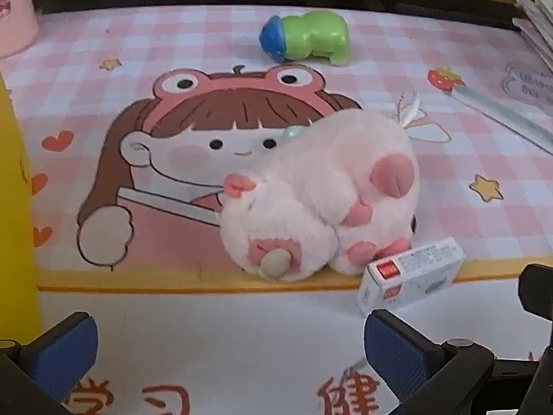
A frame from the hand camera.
Is the box at 402,279 or the pink plush pig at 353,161 longer in real life?
Answer: The pink plush pig.
Down or up: in the picture, where is the box at 402,279 compared with the pink plush pig?
Answer: Down.
Does the box at 402,279 have to move left or right to be centred horizontally in the picture?
Answer: Left.
